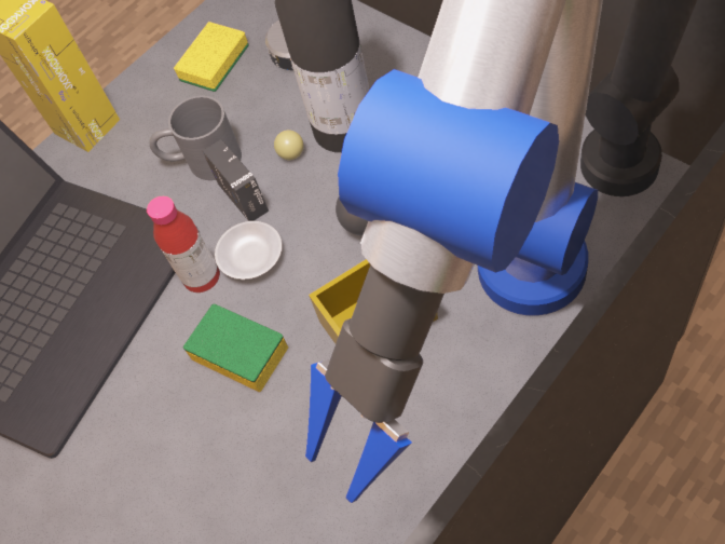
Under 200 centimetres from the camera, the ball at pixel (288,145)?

Yes.

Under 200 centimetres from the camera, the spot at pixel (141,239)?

Yes.

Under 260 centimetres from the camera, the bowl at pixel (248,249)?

Yes.

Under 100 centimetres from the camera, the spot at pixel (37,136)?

No.

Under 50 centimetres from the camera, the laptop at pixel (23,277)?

No.

